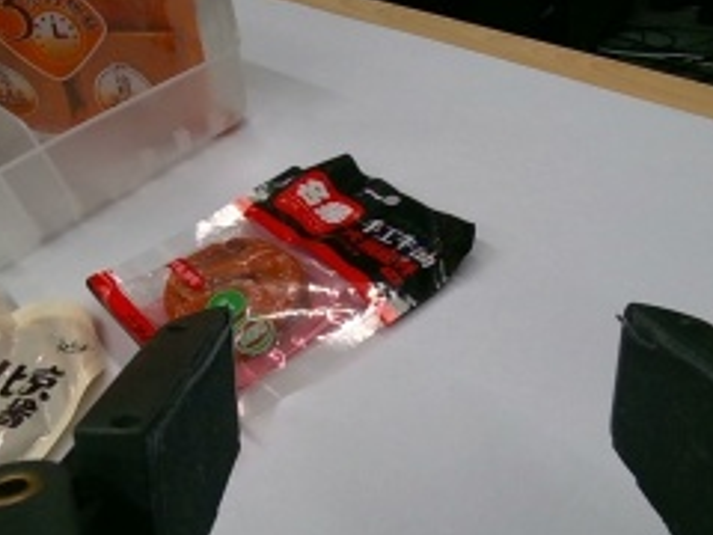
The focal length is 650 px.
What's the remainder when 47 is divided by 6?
The remainder is 5, since 6 times 7 is 42.
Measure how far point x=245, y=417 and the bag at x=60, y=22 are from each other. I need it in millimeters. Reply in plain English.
Point x=245, y=417 and the bag at x=60, y=22 are 266 mm apart.
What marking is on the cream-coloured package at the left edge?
It has dark Chinese characters printed on it.
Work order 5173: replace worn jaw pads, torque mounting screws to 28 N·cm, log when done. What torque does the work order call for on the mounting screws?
28 N·cm
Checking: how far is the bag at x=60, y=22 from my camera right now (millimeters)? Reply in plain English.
Looking through the camera, the bag at x=60, y=22 is about 378 mm away.
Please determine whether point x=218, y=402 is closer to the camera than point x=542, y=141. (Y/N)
Y.
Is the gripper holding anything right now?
No, the jaws are open and empty.
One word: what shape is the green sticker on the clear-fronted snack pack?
Round
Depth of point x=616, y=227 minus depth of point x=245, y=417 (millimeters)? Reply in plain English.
The additional distance from the camera to point x=616, y=227, beyond point x=245, y=417, is 57 mm.
